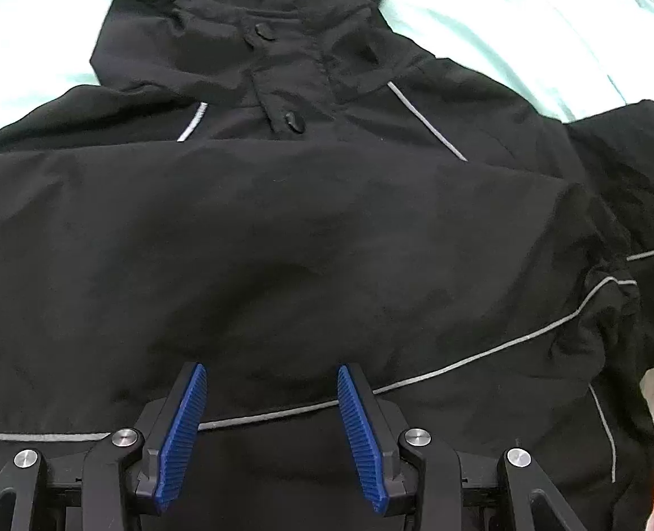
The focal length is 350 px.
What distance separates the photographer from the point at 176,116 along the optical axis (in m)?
0.183

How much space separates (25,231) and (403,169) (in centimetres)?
20.1

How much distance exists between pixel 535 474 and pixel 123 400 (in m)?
0.151

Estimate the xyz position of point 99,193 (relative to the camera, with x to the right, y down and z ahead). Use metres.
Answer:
(-0.107, -0.036, 0.138)

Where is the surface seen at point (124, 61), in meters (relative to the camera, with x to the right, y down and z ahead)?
(-0.128, -0.138, 0.172)

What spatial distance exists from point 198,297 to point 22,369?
9.8cm

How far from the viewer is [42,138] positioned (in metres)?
0.147

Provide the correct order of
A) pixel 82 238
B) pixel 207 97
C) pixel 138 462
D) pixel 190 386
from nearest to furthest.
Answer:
1. pixel 138 462
2. pixel 190 386
3. pixel 82 238
4. pixel 207 97

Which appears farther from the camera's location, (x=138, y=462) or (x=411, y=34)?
(x=411, y=34)

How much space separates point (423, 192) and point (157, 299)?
144 millimetres

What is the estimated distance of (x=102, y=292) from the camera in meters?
0.130

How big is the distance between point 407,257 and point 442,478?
4.71 inches

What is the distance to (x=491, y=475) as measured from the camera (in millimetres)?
66

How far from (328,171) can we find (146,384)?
0.131 metres

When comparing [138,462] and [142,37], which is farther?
[142,37]

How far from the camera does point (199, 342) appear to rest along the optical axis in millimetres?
140

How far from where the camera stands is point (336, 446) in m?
0.144

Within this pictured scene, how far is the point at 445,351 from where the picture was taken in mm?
173

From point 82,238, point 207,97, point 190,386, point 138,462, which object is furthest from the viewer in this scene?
point 207,97

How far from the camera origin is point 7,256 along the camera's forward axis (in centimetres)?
11.5

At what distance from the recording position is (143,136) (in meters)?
0.174

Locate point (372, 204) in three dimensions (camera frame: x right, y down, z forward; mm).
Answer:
(23, -30, 171)

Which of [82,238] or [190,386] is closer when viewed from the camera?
[190,386]
